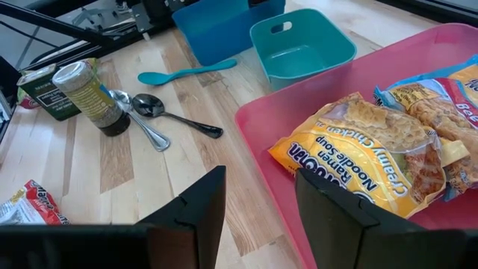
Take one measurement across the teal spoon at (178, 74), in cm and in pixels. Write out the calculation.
Physical size ~ 16.9 cm
Edge pixels: (140, 80), (234, 66)
Size in the image = sqrt((234 - 140)**2 + (80 - 66)**2) = 95 px
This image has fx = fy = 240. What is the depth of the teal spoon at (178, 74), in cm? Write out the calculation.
Distance = focal length * physical size / size in the image = 240 * 16.9 / 95 = 42.7 cm
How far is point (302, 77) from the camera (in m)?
0.26
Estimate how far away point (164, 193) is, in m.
0.28
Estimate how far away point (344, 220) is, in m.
0.07
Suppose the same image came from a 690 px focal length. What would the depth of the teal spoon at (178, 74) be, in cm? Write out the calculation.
Distance = focal length * physical size / size in the image = 690 * 16.9 / 95 = 122.7 cm
